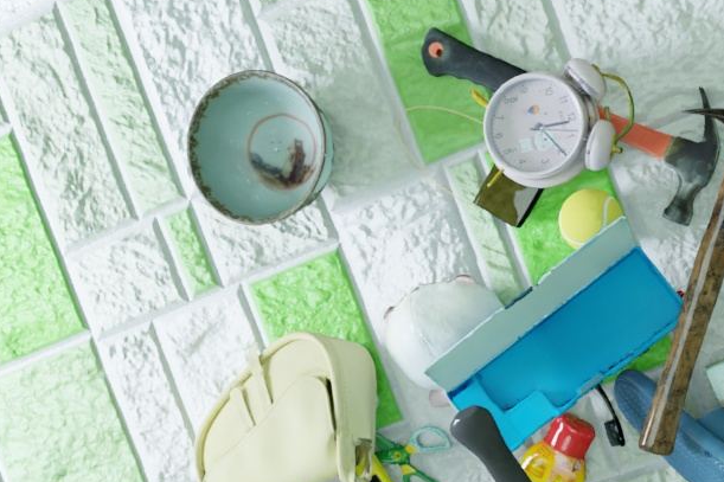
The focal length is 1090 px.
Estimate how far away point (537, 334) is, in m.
0.99
